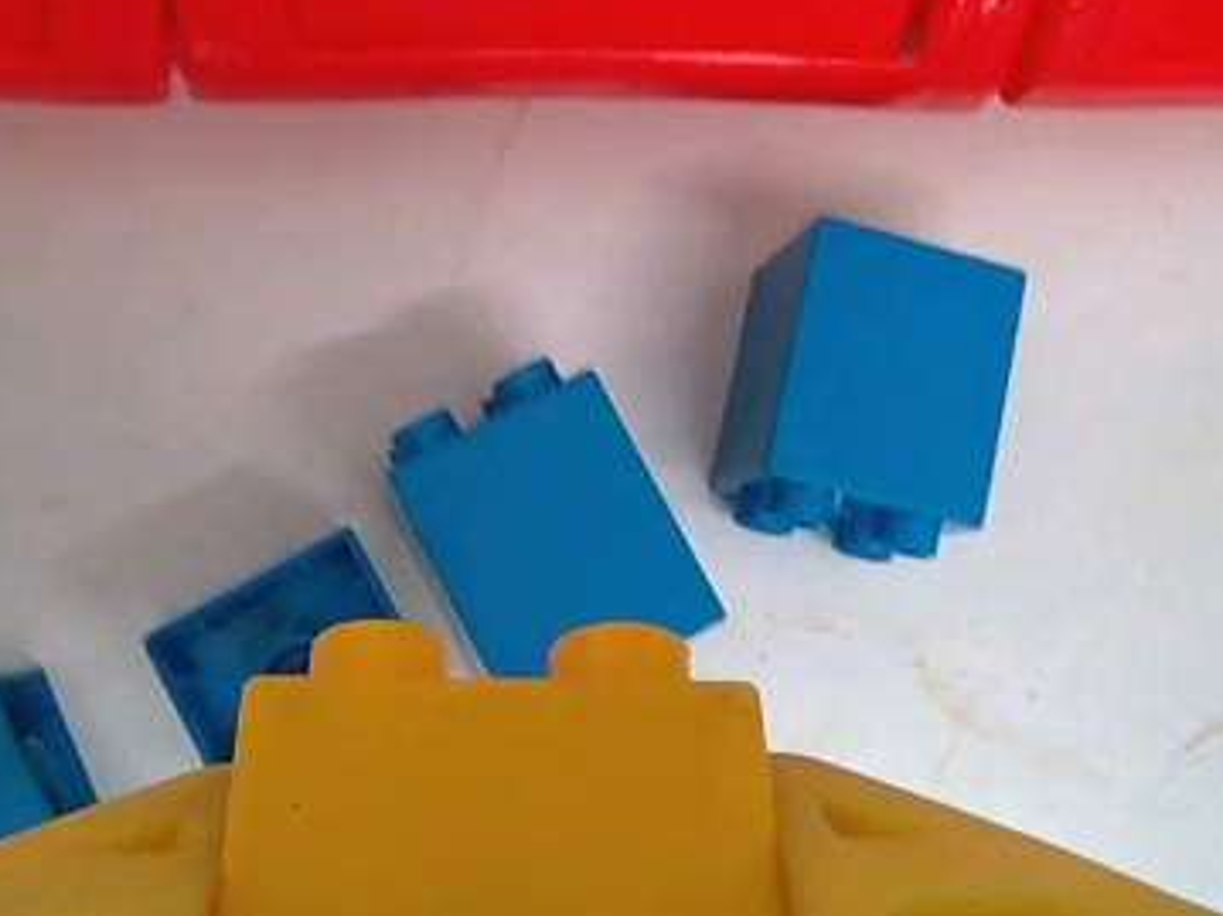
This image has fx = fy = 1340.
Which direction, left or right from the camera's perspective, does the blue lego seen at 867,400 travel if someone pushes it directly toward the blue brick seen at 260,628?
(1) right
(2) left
2
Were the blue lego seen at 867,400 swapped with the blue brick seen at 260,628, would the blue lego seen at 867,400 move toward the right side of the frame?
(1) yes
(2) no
2
